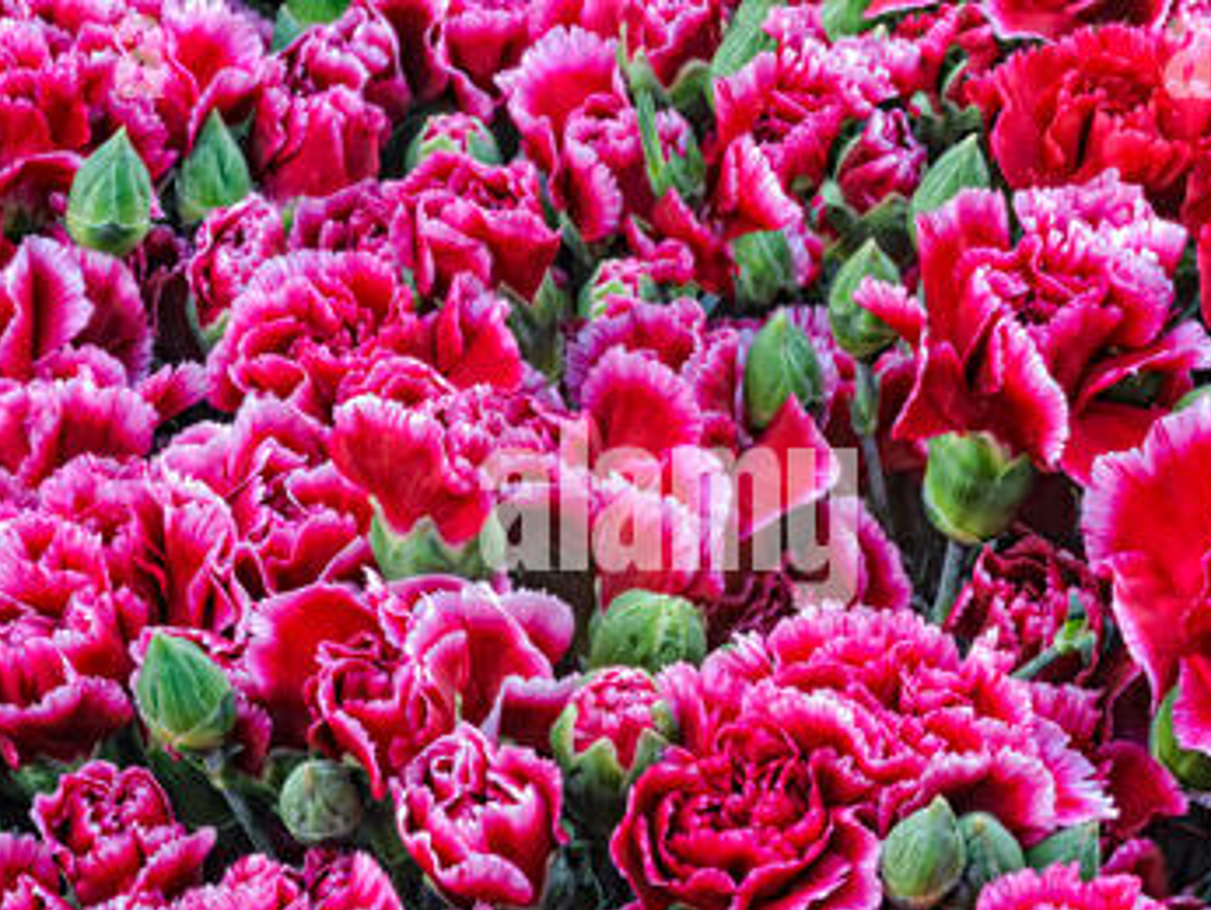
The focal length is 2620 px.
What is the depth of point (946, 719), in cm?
37.5
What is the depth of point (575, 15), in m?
0.490
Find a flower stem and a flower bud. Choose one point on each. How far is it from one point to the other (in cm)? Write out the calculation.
Flower stem: at (236, 806), depth ≈ 40.0 cm
Flower bud: at (610, 743), depth ≈ 37.5 cm
Offset in the image plane ≈ 5.9 cm
Depth offset = 40.0 - 37.5 = 2.5 cm
Total distance = √(offset in the image plane² + depth offset²) = √(5.9² + 2.5²) = 6.4 cm
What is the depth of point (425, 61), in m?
0.500
